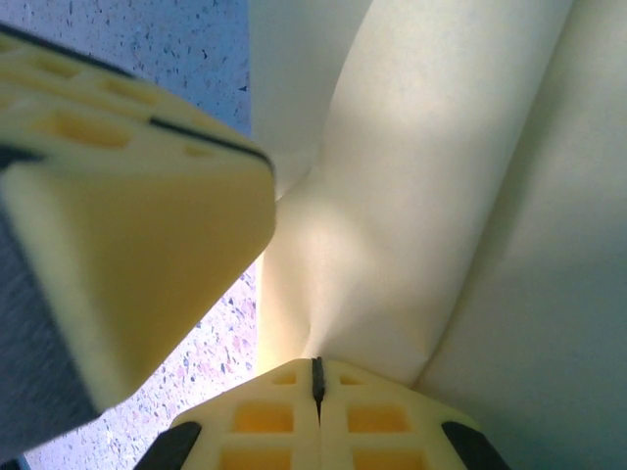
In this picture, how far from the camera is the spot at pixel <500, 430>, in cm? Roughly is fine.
7 centimetres.
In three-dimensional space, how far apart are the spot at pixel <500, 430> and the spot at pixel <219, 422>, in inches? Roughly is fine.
2 inches.
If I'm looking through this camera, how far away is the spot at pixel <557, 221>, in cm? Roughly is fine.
6 centimetres.
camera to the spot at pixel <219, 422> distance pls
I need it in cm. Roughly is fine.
6 centimetres.
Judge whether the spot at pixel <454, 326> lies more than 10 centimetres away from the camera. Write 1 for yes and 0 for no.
0
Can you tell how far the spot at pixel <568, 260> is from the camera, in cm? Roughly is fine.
6 centimetres.
